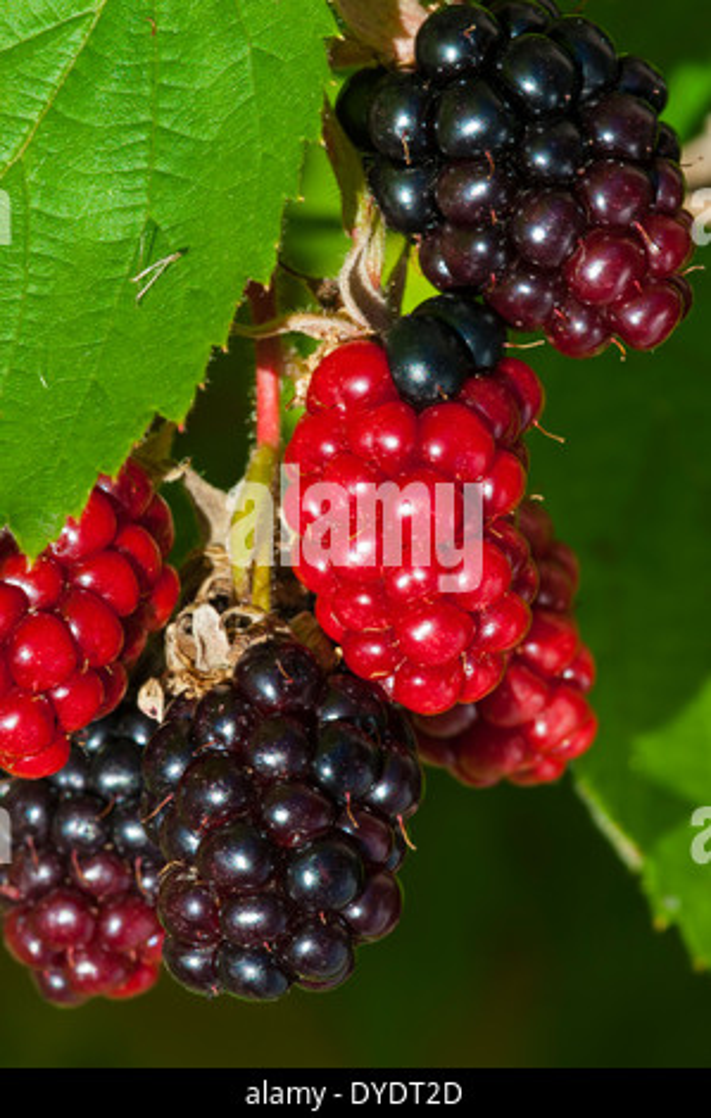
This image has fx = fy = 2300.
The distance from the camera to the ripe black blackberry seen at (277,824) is 13.1 centimetres.
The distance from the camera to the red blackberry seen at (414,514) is 12.8 centimetres.
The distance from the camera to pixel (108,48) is 13.2 centimetres.
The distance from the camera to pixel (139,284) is 12.9 centimetres.
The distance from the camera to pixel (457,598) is 13.0 centimetres.
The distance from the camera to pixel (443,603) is 12.9 centimetres.
